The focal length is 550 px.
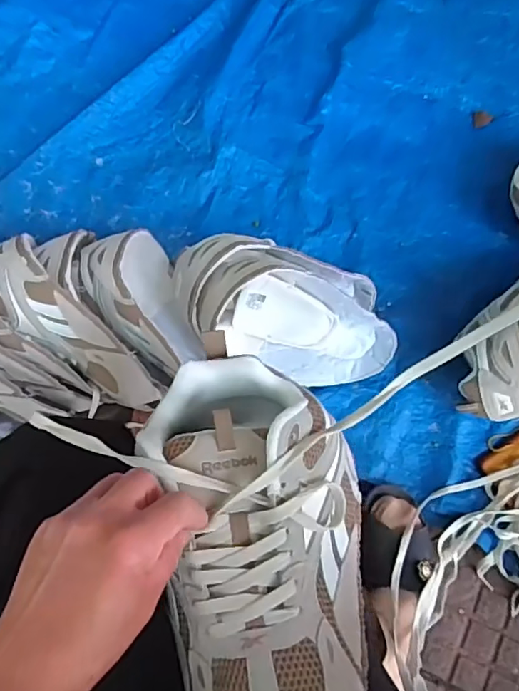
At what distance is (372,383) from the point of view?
2.383 feet

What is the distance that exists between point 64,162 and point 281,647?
2.270 feet

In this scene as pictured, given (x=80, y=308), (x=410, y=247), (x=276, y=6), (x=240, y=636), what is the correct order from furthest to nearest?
(x=276, y=6), (x=410, y=247), (x=80, y=308), (x=240, y=636)

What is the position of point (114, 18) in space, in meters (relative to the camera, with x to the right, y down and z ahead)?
(-0.227, -0.511, 0.864)

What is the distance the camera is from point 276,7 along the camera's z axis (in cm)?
86.8

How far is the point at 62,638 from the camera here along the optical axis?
237 millimetres

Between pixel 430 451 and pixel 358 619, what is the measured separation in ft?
1.311

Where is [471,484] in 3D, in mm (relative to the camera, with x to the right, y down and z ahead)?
(258, 169, 672)

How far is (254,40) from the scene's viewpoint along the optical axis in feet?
2.788

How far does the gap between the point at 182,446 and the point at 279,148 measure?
1.960 ft

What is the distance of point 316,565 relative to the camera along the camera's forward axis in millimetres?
329

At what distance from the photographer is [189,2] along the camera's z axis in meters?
0.874

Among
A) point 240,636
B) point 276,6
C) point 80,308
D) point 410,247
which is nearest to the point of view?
point 240,636

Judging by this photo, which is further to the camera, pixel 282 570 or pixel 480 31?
pixel 480 31

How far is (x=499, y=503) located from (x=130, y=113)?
0.733 meters

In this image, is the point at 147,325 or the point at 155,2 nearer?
the point at 147,325

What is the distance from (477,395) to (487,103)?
18.87 inches

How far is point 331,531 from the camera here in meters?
0.346

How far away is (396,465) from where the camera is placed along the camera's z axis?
0.706m

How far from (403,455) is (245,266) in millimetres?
314

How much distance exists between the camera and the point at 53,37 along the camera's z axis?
2.736 ft

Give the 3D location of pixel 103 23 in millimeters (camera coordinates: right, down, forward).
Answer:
(-242, -501, 860)

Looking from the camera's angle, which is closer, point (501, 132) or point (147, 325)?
point (147, 325)
